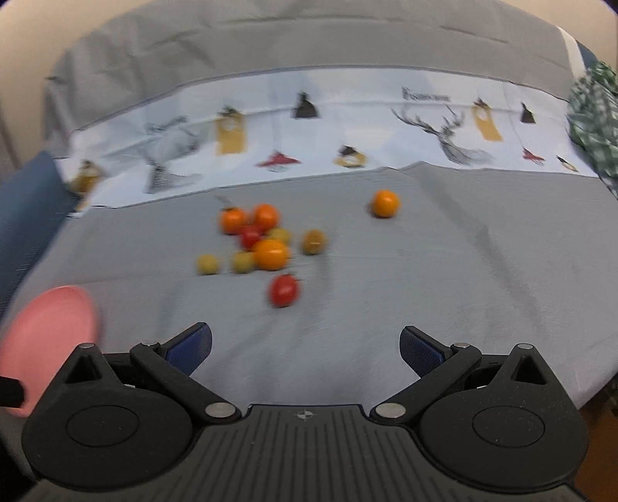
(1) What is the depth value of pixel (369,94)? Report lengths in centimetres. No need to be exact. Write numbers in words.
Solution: fifty-eight centimetres
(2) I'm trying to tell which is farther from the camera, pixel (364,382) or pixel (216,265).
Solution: pixel (216,265)
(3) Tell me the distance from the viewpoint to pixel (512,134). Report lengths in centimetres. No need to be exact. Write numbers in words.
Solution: fifty-three centimetres
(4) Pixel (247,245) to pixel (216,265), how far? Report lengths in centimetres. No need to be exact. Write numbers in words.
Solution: five centimetres
